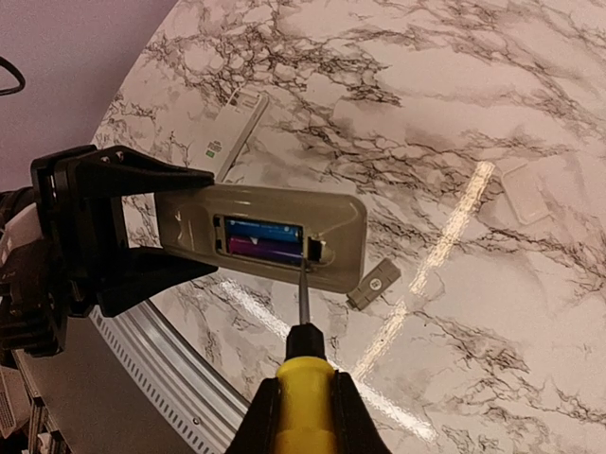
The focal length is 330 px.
Looking through the camera, the spot at pixel (493, 344) is about 0.257m away.
Looking at the spot at pixel (183, 152) and the spot at pixel (149, 18), what sits nearer the lens is the spot at pixel (183, 152).
Comparing how far the spot at pixel (321, 90) and the spot at pixel (466, 128) are from the camera, the nearer is the spot at pixel (466, 128).
In camera coordinates, the spot at pixel (283, 308) has a depth of 0.351m.
Along the camera's viewing axis, the spot at pixel (523, 49) is 0.278m out.
The estimated distance from the spot at pixel (283, 308) to the spot at pixel (493, 344) is 0.223m.
